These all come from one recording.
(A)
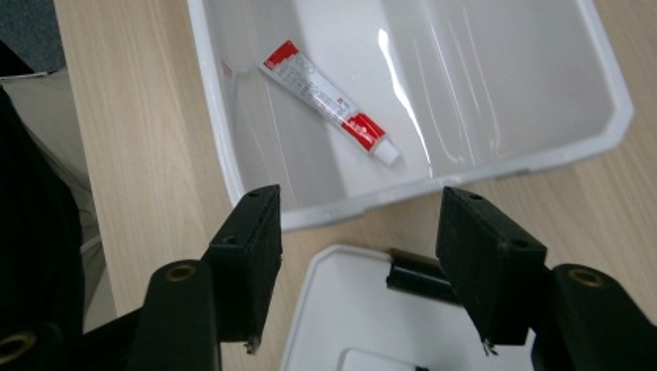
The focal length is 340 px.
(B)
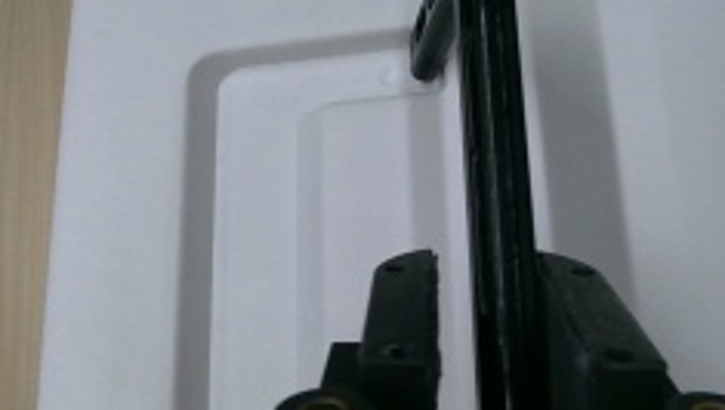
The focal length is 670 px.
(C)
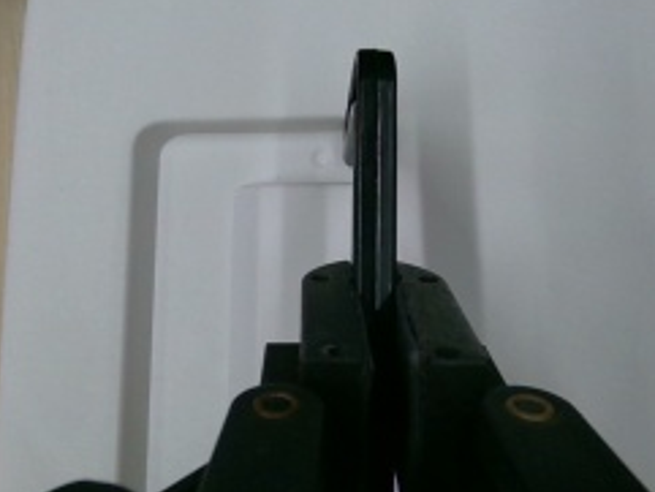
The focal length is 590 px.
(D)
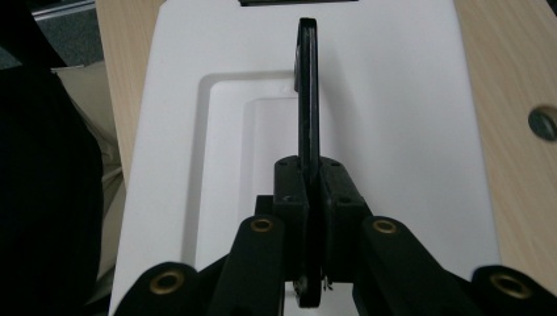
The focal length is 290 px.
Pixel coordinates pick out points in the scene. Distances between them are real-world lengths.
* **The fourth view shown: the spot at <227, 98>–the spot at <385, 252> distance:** 0.13 m
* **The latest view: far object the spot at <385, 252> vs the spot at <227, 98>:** the spot at <227, 98>
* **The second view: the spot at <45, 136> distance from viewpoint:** 0.34 m
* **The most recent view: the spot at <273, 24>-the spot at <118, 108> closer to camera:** the spot at <273, 24>
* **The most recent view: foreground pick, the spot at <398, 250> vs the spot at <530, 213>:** the spot at <398, 250>
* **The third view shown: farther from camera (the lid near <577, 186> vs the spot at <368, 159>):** the lid near <577, 186>
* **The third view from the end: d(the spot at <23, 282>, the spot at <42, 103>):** 0.09 m
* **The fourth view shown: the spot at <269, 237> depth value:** 0.07 m
